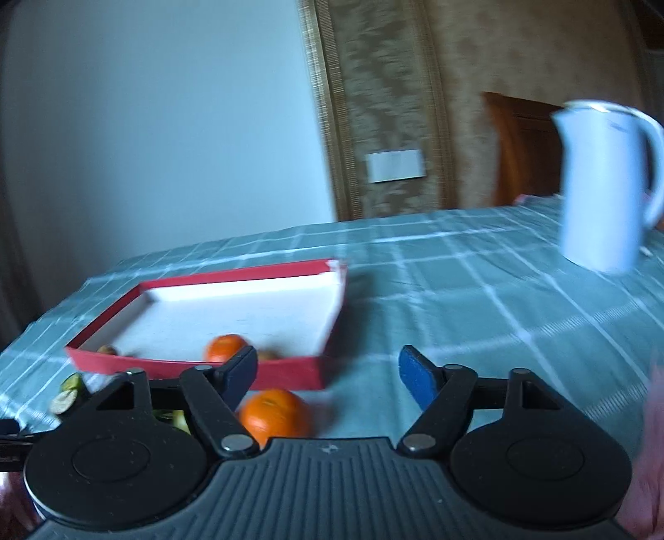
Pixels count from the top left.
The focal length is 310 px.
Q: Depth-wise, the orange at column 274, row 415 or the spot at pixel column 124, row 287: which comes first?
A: the orange at column 274, row 415
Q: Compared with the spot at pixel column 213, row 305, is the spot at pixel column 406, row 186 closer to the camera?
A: no
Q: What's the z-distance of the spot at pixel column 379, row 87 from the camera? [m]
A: approximately 0.792 m
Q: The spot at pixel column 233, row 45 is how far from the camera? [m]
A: approximately 0.720 m
